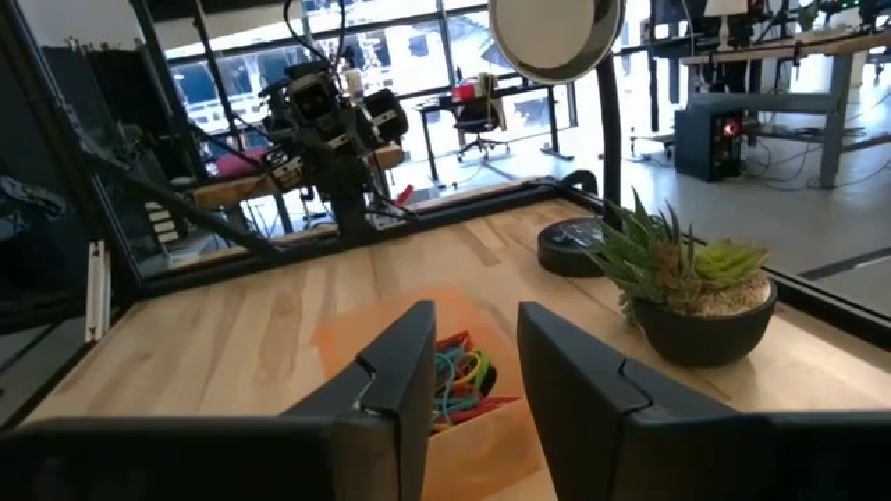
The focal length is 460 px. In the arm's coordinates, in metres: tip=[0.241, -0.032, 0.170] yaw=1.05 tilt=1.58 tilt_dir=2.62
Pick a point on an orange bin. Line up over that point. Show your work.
Orange bin: pixel (483, 454)
Spot straight below the gripper: below the picture
Gap right in the picture ≈ -0.020 m
Gap up in the picture ≈ 0.115 m
Picture right, in the arm's axes = (cos(yaw), sin(yaw)) = (cos(1.05), sin(1.05)) = (0.498, 0.867)
Picture up, in the arm's axes = (-sin(yaw), cos(yaw)) = (-0.867, 0.498)
Move = gap right × picture right + gap up × picture up = -0.020 × (0.498, 0.867) + 0.115 × (-0.867, 0.498) = (-0.110, 0.040) m
New position = tip + move = (0.241, -0.032) + (-0.110, 0.040) = (0.131, 0.008) m
Distance to move = √((-0.110)² + 0.040²) = 0.117 m
Lined up before the move (within 0.02 m)? 0.117 ≥ 0.02, so no
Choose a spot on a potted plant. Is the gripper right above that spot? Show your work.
Potted plant: pixel (698, 297)
Spot straight below the gripper: below the picture
Gap right in the picture ≈ 0.152 m
Gap up in the picture ≈ 0.201 m
Picture right, in the arm's axes = (cos(yaw), sin(yaw)) = (cos(1.05), sin(1.05)) = (0.498, 0.867)
Picture up, in the arm's axes = (-sin(yaw), cos(yaw)) = (-0.867, 0.498)
Move = gap right × picture right + gap up × picture up = 0.152 × (0.498, 0.867) + 0.201 × (-0.867, 0.498) = (-0.099, 0.232) m
New position = tip + move = (0.241, -0.032) + (-0.099, 0.232) = (0.142, 0.200) m
Distance to move = √((-0.099)² + 0.232²) = 0.252 m
Lined up (within 0.02 m)? 0.252 ≥ 0.02, so no
